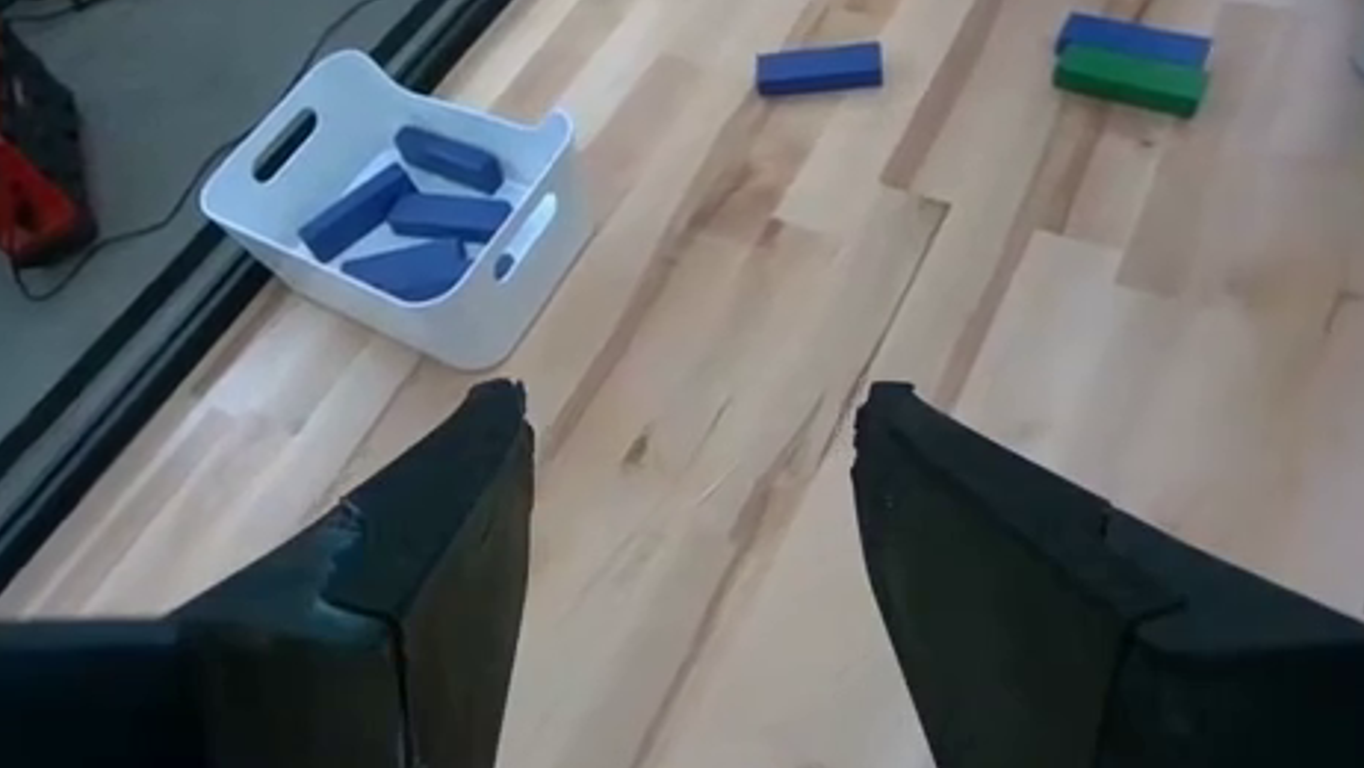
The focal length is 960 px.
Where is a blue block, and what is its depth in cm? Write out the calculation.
Position in the image: (845, 66)
Edges: (755, 75), (882, 63)
Size in pixels = sqrt((882 - 755)^2 + (75 - 63)^2) = 128 px
Physical size ≈ 7.5 cm
Depth = focal length * physical size / size in pixels = 960 * 7.5 / 128 = 56.2 cm
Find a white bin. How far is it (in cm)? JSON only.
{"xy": [346, 101], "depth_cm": 60.3}
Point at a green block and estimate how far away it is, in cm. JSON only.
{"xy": [1126, 81], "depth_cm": 51.7}
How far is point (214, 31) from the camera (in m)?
2.38
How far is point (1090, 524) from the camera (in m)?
0.07
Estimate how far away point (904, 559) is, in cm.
8.9
